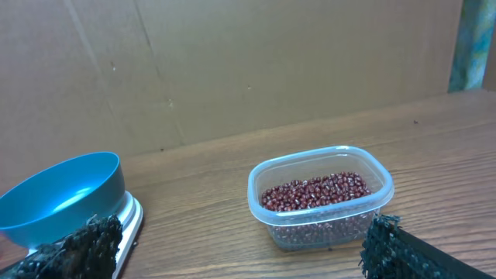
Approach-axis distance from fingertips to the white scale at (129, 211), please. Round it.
around 22 centimetres
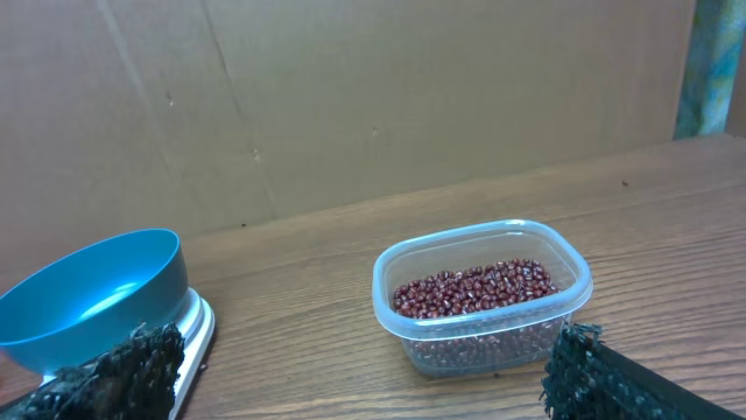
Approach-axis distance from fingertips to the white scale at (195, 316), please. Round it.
around 22 centimetres
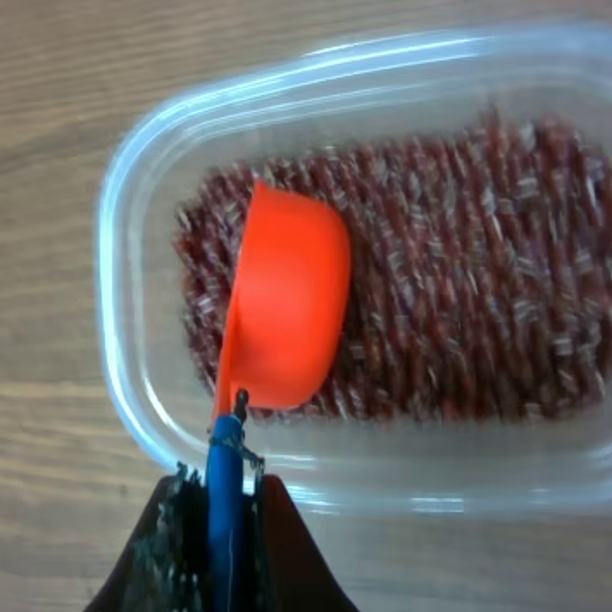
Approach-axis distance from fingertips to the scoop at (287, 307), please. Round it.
around 6 centimetres
